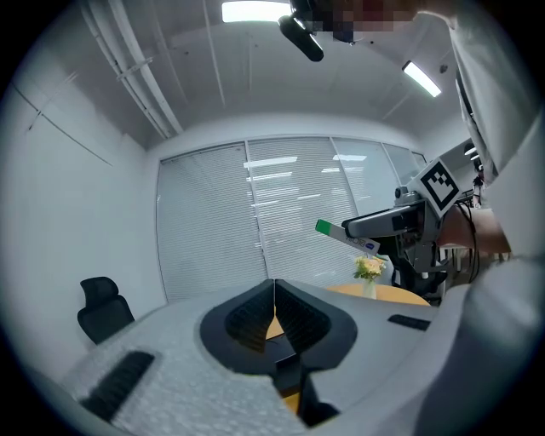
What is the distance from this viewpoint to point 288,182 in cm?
123.5

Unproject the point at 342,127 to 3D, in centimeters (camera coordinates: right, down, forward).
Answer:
(97.4, -126.4, 143.8)

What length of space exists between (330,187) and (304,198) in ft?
1.103

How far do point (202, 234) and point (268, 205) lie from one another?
2.194 feet

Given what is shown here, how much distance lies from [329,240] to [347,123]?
171.7cm

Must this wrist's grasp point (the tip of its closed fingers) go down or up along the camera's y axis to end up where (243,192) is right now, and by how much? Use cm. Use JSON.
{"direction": "up", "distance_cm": 29.1}

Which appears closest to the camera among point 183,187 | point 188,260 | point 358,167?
point 188,260

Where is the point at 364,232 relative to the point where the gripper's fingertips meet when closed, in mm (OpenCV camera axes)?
(112, -35, 37)

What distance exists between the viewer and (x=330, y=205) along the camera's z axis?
4.066 ft

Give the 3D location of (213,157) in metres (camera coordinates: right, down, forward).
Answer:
(-0.622, -0.632, 1.208)

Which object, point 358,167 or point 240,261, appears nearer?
point 240,261

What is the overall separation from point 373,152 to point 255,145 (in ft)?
5.399

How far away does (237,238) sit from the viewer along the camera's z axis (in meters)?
1.114

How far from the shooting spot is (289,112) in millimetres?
1375

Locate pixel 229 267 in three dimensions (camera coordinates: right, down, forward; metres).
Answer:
(-0.382, 0.442, 1.066)

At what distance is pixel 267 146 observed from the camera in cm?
128.3

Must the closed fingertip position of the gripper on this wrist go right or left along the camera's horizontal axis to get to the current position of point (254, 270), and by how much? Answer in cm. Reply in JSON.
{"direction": "left", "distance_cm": 17.1}

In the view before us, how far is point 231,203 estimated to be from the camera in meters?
1.157

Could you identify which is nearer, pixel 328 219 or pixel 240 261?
pixel 240 261

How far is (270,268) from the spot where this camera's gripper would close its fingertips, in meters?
1.061

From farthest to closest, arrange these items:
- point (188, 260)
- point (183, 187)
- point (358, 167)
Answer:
1. point (358, 167)
2. point (183, 187)
3. point (188, 260)

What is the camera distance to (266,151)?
127.1 centimetres

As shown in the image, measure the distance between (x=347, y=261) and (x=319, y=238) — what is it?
40.2 cm

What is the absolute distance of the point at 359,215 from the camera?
1249 millimetres

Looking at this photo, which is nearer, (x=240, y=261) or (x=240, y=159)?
(x=240, y=261)

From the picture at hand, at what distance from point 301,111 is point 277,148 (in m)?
0.759

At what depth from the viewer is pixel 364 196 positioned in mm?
1298
